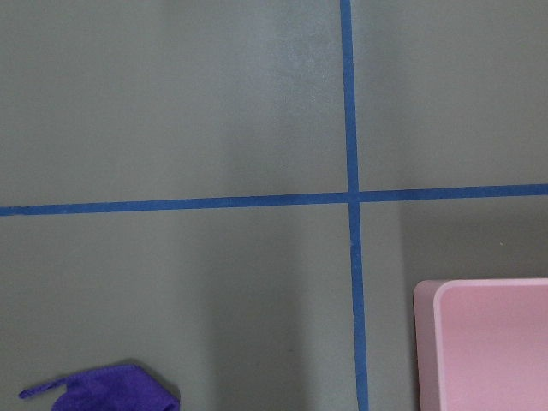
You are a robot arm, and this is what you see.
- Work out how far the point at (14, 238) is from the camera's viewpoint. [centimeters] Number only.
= 41.0
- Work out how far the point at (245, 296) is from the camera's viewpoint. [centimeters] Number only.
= 37.5
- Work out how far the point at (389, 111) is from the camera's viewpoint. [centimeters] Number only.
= 37.4
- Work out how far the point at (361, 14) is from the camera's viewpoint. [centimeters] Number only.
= 38.6
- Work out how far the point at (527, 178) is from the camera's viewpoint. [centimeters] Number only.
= 35.4
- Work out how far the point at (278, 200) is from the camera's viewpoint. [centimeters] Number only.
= 37.9
